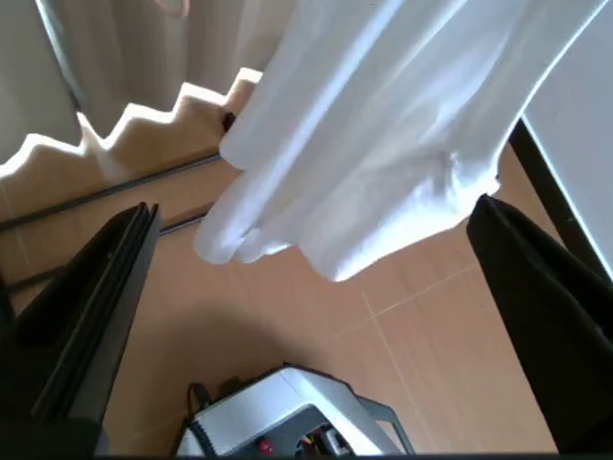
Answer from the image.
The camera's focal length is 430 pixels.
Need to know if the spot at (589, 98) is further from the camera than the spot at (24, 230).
yes
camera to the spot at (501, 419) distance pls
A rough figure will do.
The camera is 136 centimetres from the spot at (501, 419).
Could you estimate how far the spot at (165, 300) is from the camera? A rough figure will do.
I'd estimate 116 centimetres.
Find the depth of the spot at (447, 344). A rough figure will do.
The spot at (447, 344) sits about 137 centimetres away.
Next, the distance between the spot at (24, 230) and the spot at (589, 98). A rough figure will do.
Roughly 172 centimetres in a straight line.
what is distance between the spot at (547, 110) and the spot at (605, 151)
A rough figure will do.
~24 centimetres
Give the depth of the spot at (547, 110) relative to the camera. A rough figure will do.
Depth: 154 centimetres.
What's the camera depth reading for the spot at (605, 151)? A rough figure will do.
Roughly 141 centimetres from the viewpoint.
